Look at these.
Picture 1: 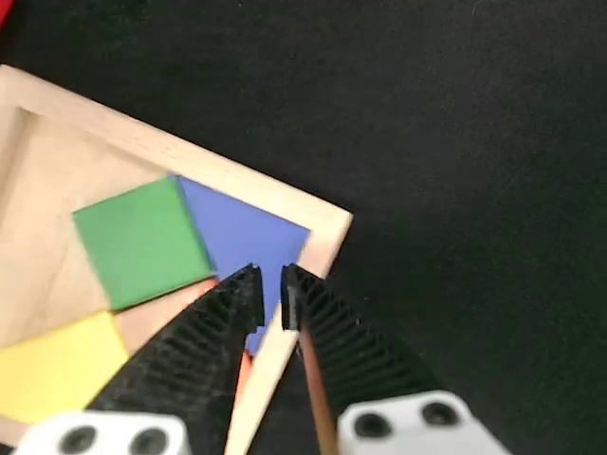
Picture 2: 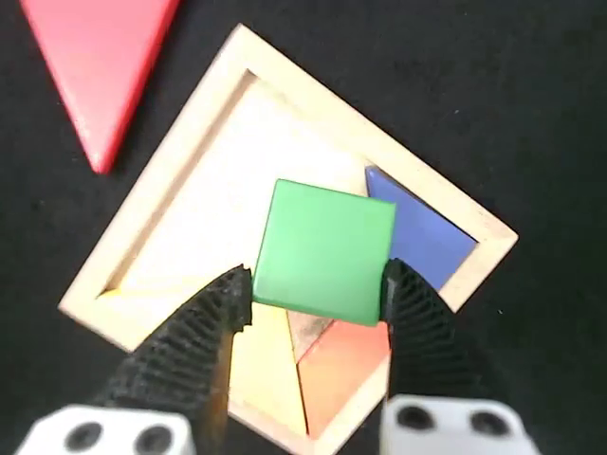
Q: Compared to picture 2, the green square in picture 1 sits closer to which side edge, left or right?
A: Left
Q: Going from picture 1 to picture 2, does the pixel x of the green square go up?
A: Yes
